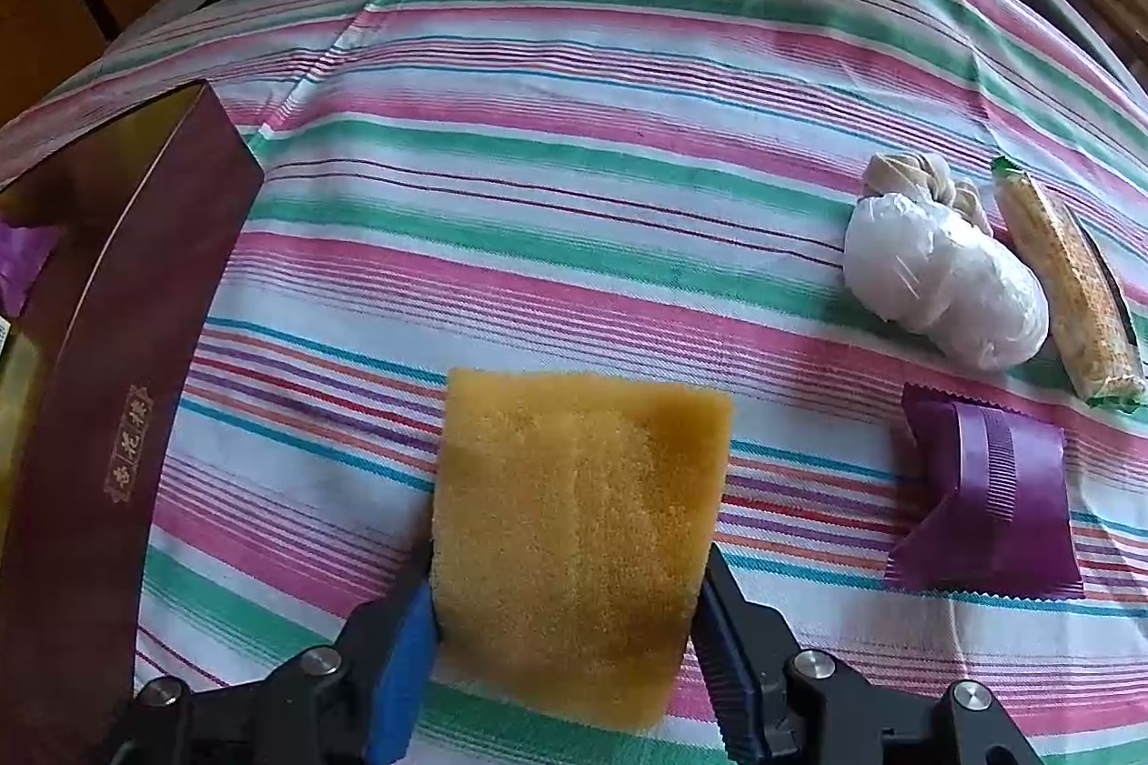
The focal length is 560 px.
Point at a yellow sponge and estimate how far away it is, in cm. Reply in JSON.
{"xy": [577, 495], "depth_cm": 10.5}
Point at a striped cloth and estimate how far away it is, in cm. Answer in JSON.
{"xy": [587, 129], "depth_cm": 19.7}
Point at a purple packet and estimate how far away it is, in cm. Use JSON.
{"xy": [996, 532], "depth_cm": 9.8}
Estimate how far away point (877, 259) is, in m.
0.133
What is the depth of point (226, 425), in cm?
14.9
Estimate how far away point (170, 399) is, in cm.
14.7
